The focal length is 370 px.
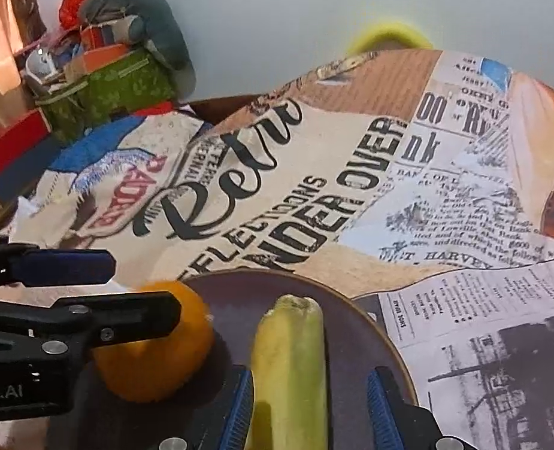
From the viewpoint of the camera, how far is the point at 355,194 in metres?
0.335

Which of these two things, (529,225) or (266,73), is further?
(266,73)

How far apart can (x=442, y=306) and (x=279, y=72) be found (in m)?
1.438

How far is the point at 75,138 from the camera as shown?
1445 mm

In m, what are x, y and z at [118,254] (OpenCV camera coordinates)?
(-0.127, 0.019, 0.276)

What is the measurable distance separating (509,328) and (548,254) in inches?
3.62

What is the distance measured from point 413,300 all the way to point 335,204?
141 mm

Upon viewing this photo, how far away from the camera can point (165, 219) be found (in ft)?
1.035

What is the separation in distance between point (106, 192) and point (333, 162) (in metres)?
0.239

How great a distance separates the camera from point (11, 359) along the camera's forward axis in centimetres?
6.7

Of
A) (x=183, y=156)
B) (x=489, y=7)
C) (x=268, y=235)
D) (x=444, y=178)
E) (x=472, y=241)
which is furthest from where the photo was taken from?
(x=489, y=7)

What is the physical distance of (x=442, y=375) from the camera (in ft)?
0.498

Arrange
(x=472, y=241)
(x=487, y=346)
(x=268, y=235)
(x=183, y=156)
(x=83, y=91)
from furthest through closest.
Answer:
1. (x=83, y=91)
2. (x=183, y=156)
3. (x=268, y=235)
4. (x=472, y=241)
5. (x=487, y=346)

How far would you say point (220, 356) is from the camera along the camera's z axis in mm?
178

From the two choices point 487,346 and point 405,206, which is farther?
point 405,206

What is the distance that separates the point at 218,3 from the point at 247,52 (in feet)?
0.850

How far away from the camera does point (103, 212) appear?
34.6 cm

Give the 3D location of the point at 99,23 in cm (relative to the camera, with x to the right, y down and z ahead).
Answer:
(-78.8, -92.4, 133.6)

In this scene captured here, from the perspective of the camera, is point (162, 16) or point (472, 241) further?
point (162, 16)

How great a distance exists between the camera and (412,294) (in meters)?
0.201

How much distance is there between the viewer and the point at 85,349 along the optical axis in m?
0.095

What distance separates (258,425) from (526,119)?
17.94 inches

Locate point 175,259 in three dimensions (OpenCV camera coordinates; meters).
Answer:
(-0.073, 0.023, 0.260)
